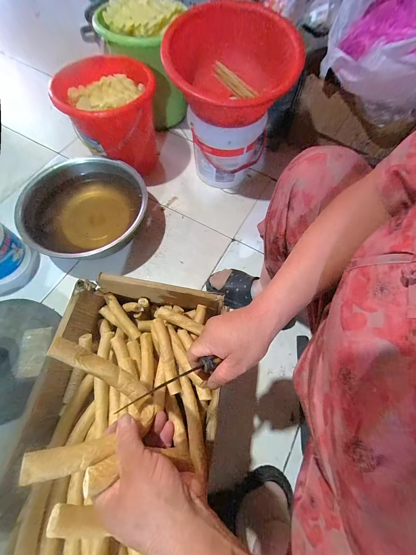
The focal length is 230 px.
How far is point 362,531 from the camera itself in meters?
0.141

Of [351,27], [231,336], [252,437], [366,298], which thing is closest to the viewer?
[366,298]

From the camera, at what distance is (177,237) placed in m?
0.786

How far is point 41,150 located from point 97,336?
90.6 cm

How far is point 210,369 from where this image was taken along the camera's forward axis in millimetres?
292

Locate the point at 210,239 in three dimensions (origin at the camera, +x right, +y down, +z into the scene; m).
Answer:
(0.010, -0.133, 0.790)

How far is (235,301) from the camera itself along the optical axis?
0.649 meters

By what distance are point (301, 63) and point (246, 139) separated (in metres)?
0.387

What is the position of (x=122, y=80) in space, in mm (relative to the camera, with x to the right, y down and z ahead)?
(-274, -629, 726)

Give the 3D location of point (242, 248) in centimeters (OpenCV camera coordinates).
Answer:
(11.6, -9.8, 77.3)

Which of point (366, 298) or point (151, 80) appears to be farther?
point (151, 80)

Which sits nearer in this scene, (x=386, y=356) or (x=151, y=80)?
(x=386, y=356)

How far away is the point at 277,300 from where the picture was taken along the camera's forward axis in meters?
0.266

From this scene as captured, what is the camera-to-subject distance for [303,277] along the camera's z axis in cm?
26.6

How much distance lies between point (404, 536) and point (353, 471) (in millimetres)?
32

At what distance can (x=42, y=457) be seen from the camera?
205 millimetres

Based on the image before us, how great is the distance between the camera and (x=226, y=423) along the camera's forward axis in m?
0.578

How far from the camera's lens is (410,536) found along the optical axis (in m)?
0.125

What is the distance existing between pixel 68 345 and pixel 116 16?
1.034 meters

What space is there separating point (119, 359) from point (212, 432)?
21.2cm

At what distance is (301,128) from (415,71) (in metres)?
0.342

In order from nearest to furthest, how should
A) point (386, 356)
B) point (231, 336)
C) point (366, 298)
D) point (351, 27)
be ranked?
1. point (386, 356)
2. point (366, 298)
3. point (231, 336)
4. point (351, 27)

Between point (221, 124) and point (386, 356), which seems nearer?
point (386, 356)
